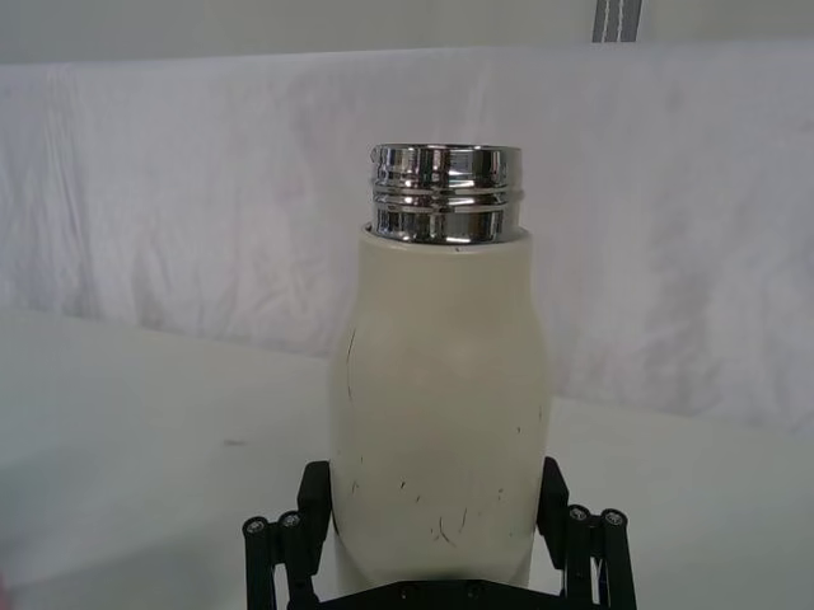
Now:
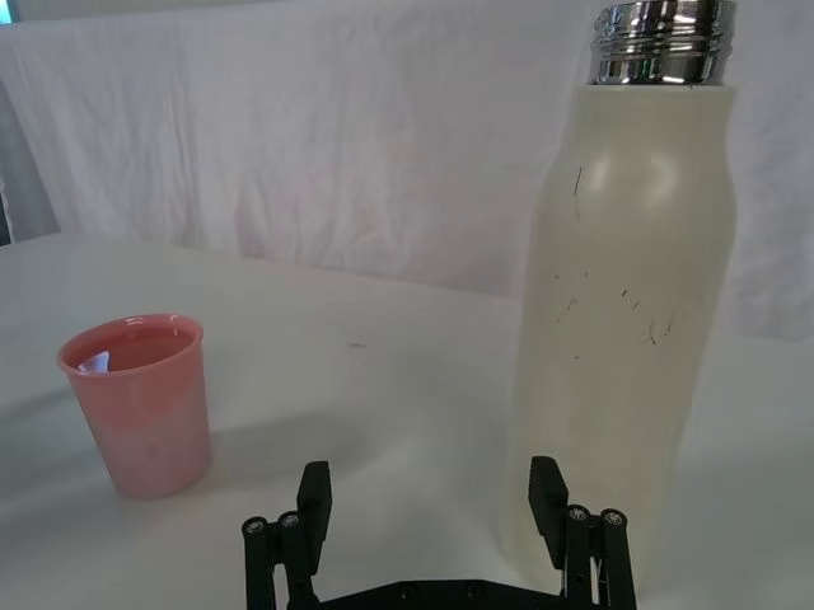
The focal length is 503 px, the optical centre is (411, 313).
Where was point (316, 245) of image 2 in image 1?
[218, 312]
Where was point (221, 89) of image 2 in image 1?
[113, 147]
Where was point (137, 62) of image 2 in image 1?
[20, 115]
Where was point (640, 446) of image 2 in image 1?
out of view
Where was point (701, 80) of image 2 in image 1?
[490, 238]
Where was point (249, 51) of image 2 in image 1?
[141, 109]
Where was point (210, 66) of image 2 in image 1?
[100, 123]
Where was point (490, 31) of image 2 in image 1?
[387, 98]
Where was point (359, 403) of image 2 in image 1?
[220, 523]
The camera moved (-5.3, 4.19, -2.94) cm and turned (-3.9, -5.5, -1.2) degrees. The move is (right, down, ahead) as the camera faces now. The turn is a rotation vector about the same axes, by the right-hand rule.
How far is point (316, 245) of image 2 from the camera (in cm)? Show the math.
Match in image 1: (218, 312)
Lens distortion: small
Corrected for the turn = (218, 312) rotated by (3.9, 5.5, 1.2) degrees = (272, 275)
Shift in x = 272 - 316 = -44 px
Pixels from centre = 272 - 411 = -139 px
Depth = (focal length · move right - pixels from centre · move ahead) / shift = (503 · (-5.3) - (-139) · (-2.94)) / (-44) = (-2665.9 - 408.66) / (-44) = -3074.56 / (-44) = 69.9 cm
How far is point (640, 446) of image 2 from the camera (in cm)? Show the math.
Match in image 1: out of view, so can't triangulate
Depth ≈ 17.5 cm
